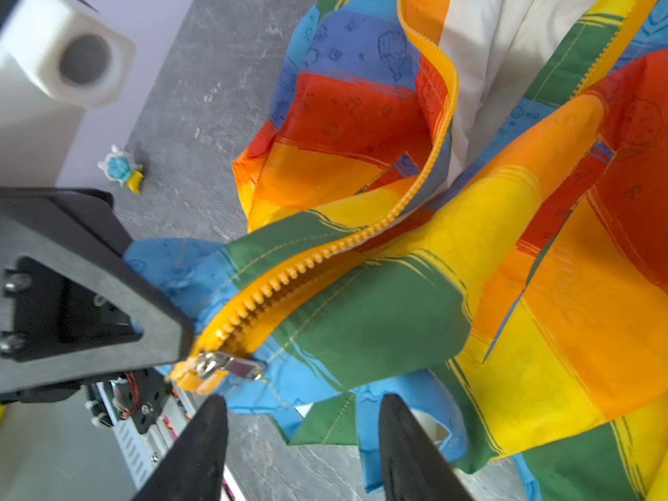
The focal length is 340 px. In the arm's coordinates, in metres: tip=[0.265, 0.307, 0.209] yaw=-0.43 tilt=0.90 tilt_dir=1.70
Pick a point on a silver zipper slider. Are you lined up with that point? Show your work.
Silver zipper slider: at (213, 361)
Spot straight below the gripper: (347, 393)
Offset right in the image ≈ -0.038 m
Offset up in the image ≈ 0.011 m
Image right, in the arm's axes = (cos(yaw), sin(yaw)) = (cos(-0.43), sin(-0.43)) = (0.909, -0.417)
Image up, in the arm's axes = (-sin(yaw), cos(yaw)) = (0.417, 0.909)
Move = offset right * image right + offset up * image up = -0.038 * (0.909, -0.417) + 0.011 * (0.417, 0.909) = (-0.030, 0.026) m
New position = tip + move = (0.265, 0.307) + (-0.030, 0.026) = (0.235, 0.333) m
Length of the move = sqrt((-0.030)^2 + 0.026^2) = 0.040 m
Lined up (within 0.02 m)? 0.040 >= 0.02, so no
